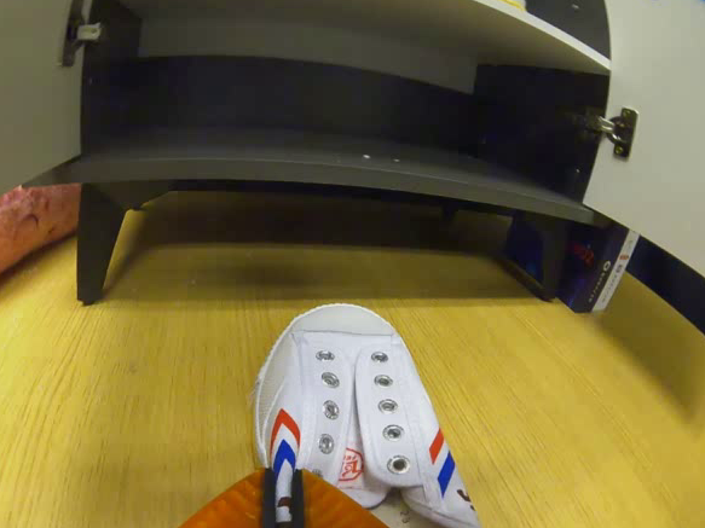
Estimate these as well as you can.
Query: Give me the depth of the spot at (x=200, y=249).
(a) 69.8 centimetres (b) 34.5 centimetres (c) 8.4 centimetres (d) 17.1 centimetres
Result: (b)
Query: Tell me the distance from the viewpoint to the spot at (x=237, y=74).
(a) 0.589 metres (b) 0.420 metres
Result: (b)
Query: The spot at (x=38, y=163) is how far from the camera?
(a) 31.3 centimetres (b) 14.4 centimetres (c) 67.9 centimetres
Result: (b)
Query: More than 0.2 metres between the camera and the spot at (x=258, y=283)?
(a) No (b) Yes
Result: (b)
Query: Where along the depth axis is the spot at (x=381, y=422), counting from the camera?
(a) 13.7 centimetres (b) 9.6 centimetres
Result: (a)
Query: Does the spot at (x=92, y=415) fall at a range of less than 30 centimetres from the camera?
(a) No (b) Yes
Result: (b)
